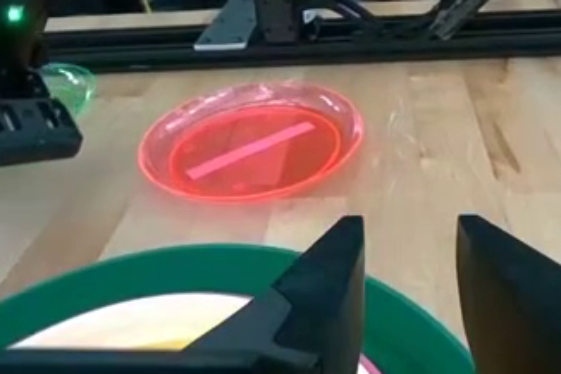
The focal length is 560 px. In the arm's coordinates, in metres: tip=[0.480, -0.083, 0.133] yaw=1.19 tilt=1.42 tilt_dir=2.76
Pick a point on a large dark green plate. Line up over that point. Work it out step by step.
Large dark green plate: pixel (413, 350)
Spot straight below the gripper: below the image
Gap right in the image ≈ 0.008 m
Gap up in the image ≈ 0.068 m
Image right, in the arm's axes = (cos(yaw), sin(yaw)) = (cos(1.19), sin(1.19)) = (0.372, 0.928)
Image up, in the arm's axes = (-sin(yaw), cos(yaw)) = (-0.928, 0.372)
Move = gap right × image right + gap up × image up = 0.008 × (0.372, 0.928) + 0.068 × (-0.928, 0.372) = (-0.060, 0.033) m
New position = tip + move = (0.480, -0.083) + (-0.060, 0.033) = (0.420, -0.050) m
Length of the move = √((-0.060)² + 0.033²) = 0.068 m
Already lined up (within 0.02 m)? 0.068 ≥ 0.02, so no
